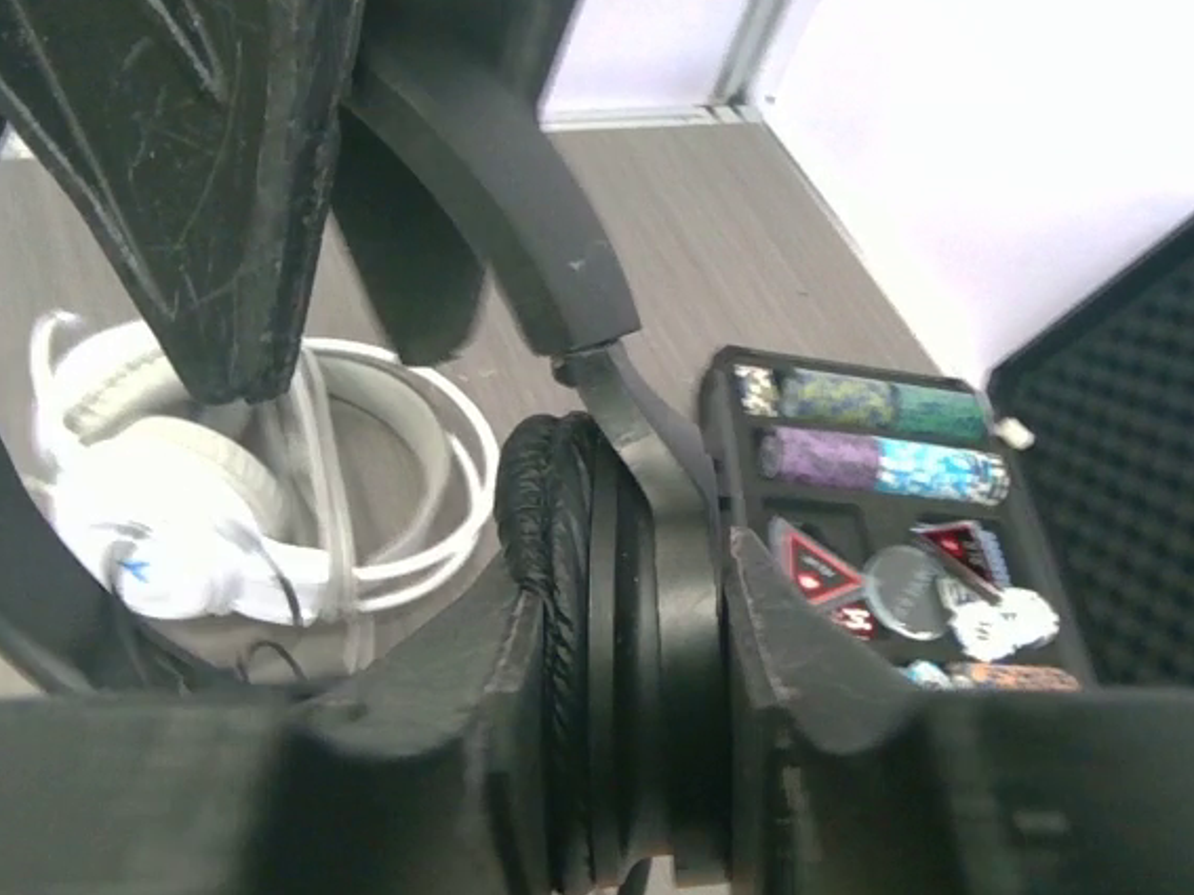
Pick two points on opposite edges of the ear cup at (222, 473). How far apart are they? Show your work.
Physical size ≈ 7.9 cm
Edge pixels: (135, 422), (288, 511)
Size in pixels = √((288 − 135)² + (511 − 422)²) = 177 px
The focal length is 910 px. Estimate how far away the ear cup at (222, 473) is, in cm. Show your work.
Depth = focal length × physical size ÷ size in pixels = 910 × 7.9 ÷ 177 = 40.6 cm
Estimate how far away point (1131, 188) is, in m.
0.619
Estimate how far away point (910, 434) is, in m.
0.615
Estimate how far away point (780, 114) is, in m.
0.907
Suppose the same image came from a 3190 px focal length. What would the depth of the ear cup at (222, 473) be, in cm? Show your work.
Depth = focal length × physical size ÷ size in pixels = 3190 × 7.9 ÷ 177 = 142.4 cm
